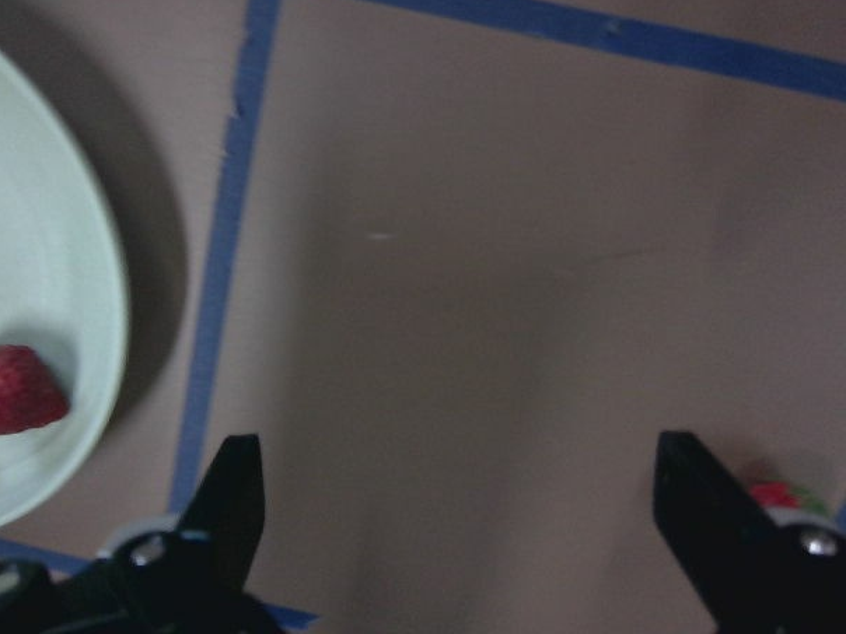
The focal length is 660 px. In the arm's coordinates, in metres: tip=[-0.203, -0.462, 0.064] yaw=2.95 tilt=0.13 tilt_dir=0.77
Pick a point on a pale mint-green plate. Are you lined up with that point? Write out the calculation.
Pale mint-green plate: at (38, 277)
Spot straight below the gripper: (461, 351)
Offset right in the image ≈ -0.142 m
Offset up in the image ≈ 0.027 m
Image right, in the arm's axes = (cos(yaw), sin(yaw)) = (cos(2.95), sin(2.95)) = (-0.982, 0.190)
Image up, in the arm's axes = (-sin(yaw), cos(yaw)) = (-0.190, -0.982)
Move = offset right * image right + offset up * image up = -0.142 * (-0.982, 0.190) + 0.027 * (-0.190, -0.982) = (0.134, -0.053) m
New position = tip + move = (-0.203, -0.462) + (0.134, -0.053) = (-0.069, -0.515) m
Length of the move = sqrt(0.134^2 + (-0.053)^2) = 0.144 m
Lined up (within 0.02 m)? 0.144 >= 0.02, so no
